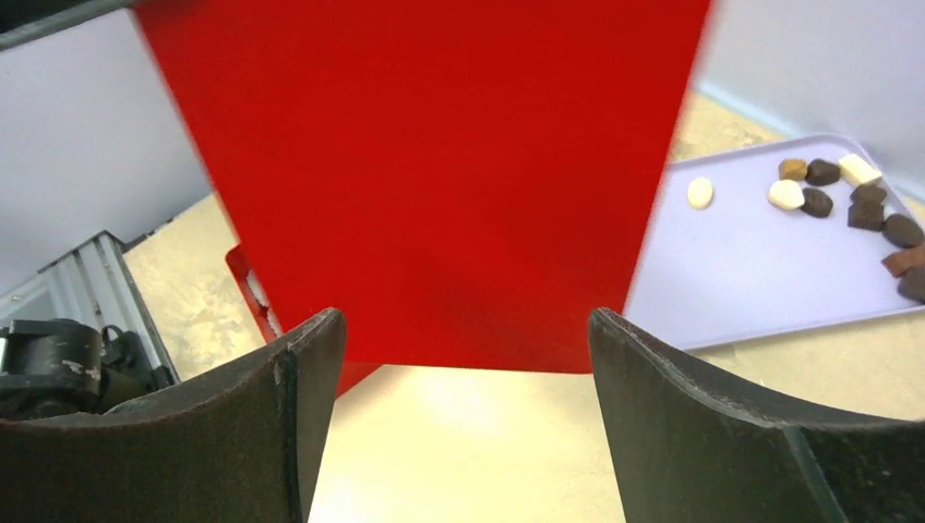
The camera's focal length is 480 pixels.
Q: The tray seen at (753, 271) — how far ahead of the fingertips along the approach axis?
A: Something like 21.0 centimetres.
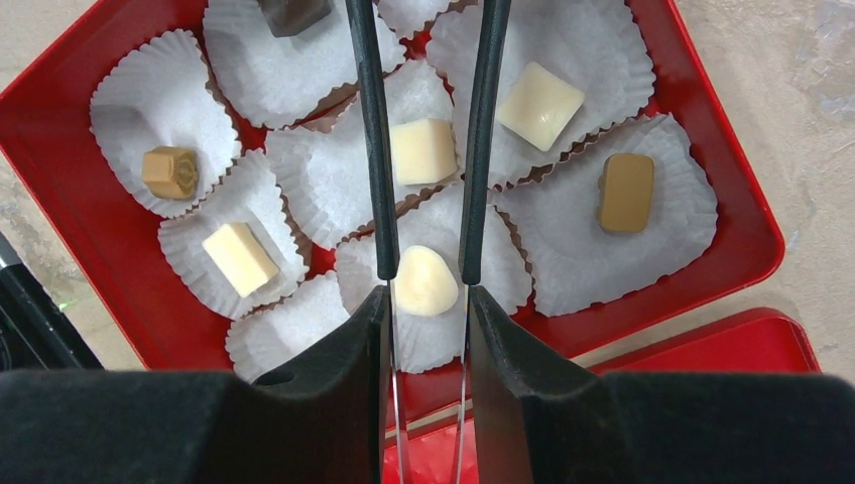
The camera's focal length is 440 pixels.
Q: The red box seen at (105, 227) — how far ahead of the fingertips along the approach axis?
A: Something like 5.6 centimetres.
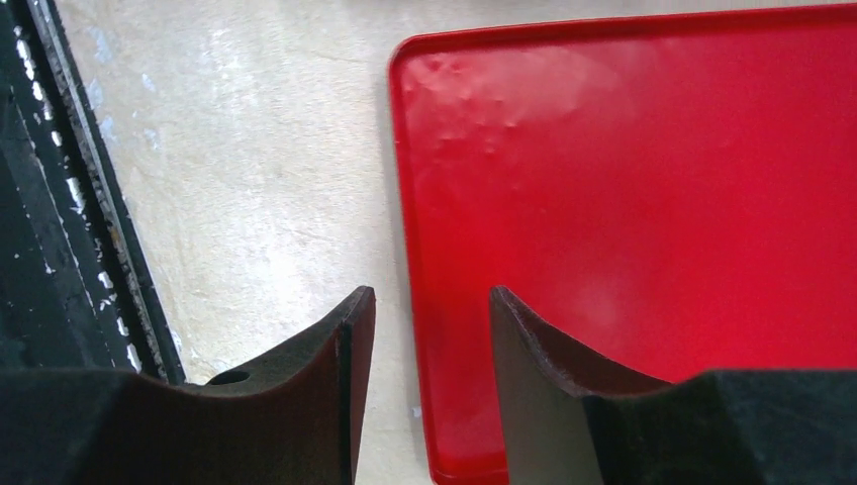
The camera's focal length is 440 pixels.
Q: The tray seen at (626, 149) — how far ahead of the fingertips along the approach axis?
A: Something like 6.9 centimetres.
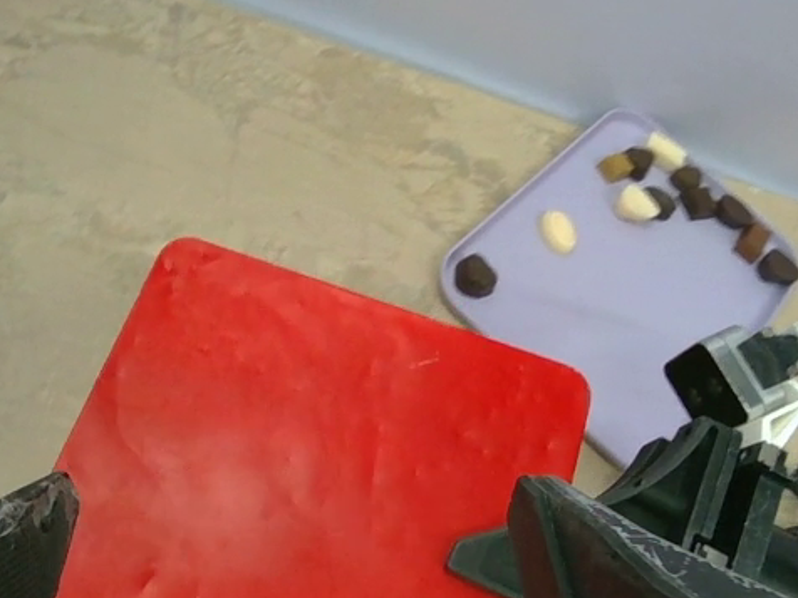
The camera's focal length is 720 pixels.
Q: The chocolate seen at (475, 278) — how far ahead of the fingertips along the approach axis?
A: Something like 31.5 centimetres.
